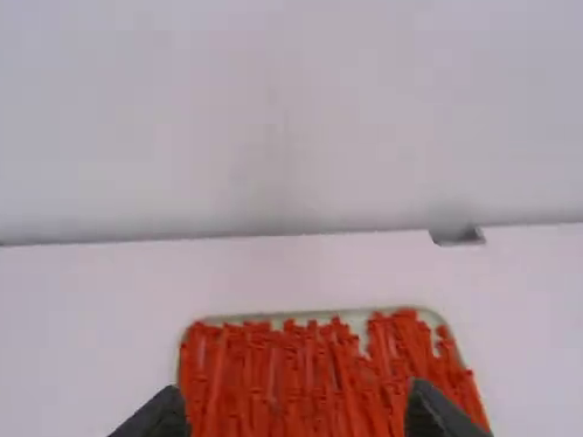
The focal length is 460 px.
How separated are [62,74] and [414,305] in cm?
41.3

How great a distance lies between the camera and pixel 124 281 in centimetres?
49.6

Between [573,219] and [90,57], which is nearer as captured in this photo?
[90,57]

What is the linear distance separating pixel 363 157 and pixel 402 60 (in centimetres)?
11.3

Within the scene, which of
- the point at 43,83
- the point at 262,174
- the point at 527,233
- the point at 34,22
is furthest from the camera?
the point at 527,233

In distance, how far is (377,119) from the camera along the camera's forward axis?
497 mm

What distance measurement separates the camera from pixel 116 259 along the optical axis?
1.708ft

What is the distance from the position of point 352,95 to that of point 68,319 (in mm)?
368

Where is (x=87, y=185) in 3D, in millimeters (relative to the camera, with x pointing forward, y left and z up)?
(518, 232, 38)

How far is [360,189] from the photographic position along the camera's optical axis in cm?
55.3

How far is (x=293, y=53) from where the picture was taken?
17.58 inches

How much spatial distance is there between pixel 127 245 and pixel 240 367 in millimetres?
224

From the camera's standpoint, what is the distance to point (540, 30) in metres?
0.450

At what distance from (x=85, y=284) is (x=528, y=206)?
0.547m

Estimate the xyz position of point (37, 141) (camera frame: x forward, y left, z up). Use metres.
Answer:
(0.482, 0.267, 0.080)

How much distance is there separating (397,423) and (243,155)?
0.313 meters

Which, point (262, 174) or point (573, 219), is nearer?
point (262, 174)

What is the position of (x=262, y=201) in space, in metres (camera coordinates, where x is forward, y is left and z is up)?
(0.552, 0.035, 0.020)

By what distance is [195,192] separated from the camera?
53.7cm

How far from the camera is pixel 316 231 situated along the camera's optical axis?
0.588 meters

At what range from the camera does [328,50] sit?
1.468 ft

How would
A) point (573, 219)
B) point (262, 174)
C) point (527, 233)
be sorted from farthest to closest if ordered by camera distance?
point (573, 219)
point (527, 233)
point (262, 174)

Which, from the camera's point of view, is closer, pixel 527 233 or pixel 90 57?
pixel 90 57
